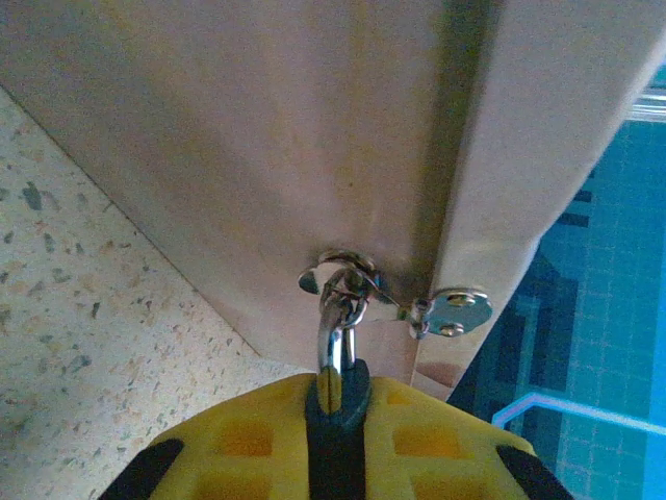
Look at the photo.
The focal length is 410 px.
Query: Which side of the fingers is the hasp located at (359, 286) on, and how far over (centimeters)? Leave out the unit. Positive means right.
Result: 0.4
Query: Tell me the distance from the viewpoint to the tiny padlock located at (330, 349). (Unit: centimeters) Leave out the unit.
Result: 7.5
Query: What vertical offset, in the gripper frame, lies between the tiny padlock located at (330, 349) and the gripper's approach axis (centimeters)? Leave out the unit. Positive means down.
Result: -2.2
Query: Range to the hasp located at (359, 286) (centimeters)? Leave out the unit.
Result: 7.7
